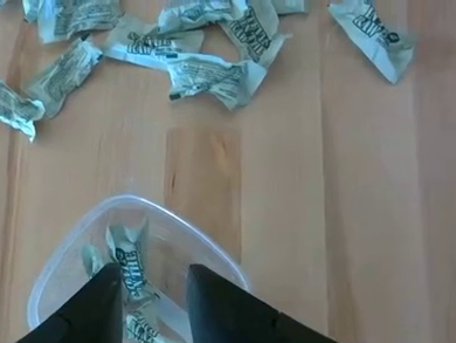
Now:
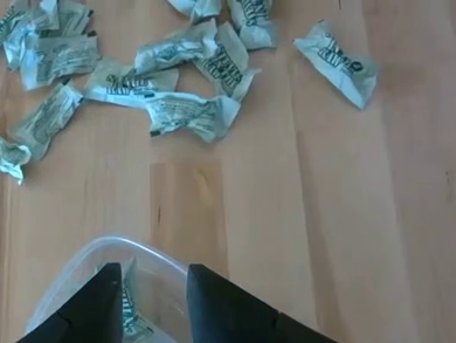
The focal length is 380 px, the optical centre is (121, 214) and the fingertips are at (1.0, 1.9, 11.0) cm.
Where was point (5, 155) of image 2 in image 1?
[17, 110]
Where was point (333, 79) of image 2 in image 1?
[367, 49]
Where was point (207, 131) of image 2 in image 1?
[230, 97]
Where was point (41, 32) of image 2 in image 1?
out of view
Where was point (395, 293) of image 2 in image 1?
[411, 277]
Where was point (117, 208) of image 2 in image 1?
[131, 172]
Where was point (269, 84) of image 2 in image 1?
[298, 51]
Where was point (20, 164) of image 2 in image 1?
[33, 120]
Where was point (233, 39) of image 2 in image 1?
[263, 1]
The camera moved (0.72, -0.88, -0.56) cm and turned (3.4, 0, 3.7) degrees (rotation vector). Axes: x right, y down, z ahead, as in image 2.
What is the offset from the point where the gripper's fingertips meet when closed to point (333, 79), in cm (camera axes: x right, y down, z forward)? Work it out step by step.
Same point in image 1: (367, 49)
Lens distortion: small
Without the rotation = (367, 49) rotated by (-3.4, 0, -3.7) degrees = (351, 60)
Disparity in y = 60 - 79 = -19 px
Pixels from centre = 60 - 214 = -154 px
Depth = (focal length * move down - pixels from centre * move ahead) / disparity = (380 * (-0.88) - (-154) * (-0.56)) / (-19) = (-334.4 - 86.24) / (-19) = -420.64 / (-19) = 22.1 cm
Right of the camera: about 12.5 cm
Down from the camera: about -7.9 cm
Offset = (right, down, depth) - fingertips = (12.5, -7.9, 22.1) - (1.0, 1.9, 11.0) = (11.5, -9.8, 11.1) cm
Between the fingers? no
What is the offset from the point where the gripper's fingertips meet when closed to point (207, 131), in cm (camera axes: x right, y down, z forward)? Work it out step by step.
Same point in image 1: (230, 97)
Lens distortion: small, but the shift is too small to rely on once the turn is undone
Depth: about 22.2 cm
Right of the camera = (x - centre x) * depth / focal length = (207 - 121) * 22.2 / 380 = 5.0 cm
Down from the camera = (y - centre y) * depth / focal length = (131 - 214) * 22.2 / 380 = -4.8 cm
Offset = (right, down, depth) - fingertips = (5.0, -4.8, 22.2) - (1.0, 1.9, 11.0) = (4.0, -6.7, 11.2) cm
Between the fingers? no
